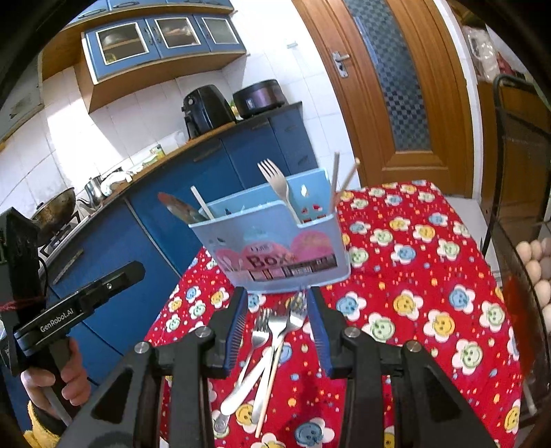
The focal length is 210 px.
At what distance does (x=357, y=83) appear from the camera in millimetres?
957

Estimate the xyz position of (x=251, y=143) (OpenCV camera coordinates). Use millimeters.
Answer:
(-120, -474, 961)

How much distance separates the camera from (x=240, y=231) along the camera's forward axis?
0.253 meters

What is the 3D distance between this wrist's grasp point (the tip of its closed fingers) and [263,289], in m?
0.199

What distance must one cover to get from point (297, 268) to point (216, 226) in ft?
0.390

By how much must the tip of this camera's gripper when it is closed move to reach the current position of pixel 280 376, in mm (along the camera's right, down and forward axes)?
(4, 118, 75)

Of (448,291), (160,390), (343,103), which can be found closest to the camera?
(160,390)

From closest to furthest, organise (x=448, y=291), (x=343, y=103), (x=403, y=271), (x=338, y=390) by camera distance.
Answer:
(x=338, y=390) < (x=448, y=291) < (x=403, y=271) < (x=343, y=103)

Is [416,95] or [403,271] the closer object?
[403,271]

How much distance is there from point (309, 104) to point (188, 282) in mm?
1374

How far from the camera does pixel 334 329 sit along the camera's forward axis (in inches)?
3.20

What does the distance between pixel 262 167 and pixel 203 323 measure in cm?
25.9

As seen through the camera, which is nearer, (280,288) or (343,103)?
(280,288)

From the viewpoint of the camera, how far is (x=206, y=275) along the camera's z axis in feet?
1.380

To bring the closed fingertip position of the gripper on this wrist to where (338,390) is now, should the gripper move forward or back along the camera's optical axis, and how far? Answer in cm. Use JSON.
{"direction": "forward", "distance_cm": 3.9}

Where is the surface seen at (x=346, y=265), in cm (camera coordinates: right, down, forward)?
(9.8, 3.6, 28.1)

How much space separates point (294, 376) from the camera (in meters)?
0.199

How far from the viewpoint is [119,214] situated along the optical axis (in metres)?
0.525

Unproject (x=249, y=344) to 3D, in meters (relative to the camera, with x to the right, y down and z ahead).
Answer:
(-0.036, 0.140, 0.256)

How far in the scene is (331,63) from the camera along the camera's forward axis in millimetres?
933

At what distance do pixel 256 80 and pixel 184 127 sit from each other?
658mm

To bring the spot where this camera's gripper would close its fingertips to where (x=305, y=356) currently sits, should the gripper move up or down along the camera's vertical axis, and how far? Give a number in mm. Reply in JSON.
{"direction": "down", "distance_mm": 98}

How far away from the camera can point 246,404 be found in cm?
18.5

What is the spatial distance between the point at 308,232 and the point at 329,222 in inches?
1.07

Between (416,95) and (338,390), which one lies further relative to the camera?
(416,95)

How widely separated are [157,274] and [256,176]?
64.6 cm

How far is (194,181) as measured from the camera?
743 mm
